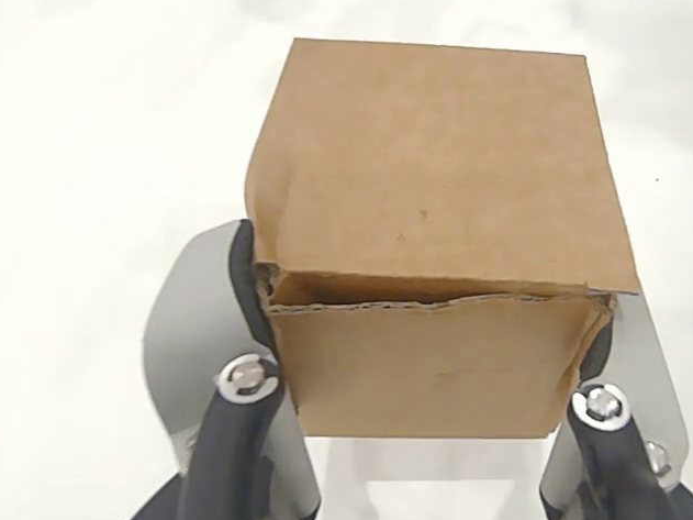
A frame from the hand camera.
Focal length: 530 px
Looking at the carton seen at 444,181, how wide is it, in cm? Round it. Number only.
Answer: 7
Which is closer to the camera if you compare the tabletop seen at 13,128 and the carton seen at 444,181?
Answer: carton
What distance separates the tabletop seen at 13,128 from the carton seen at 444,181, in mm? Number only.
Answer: 325
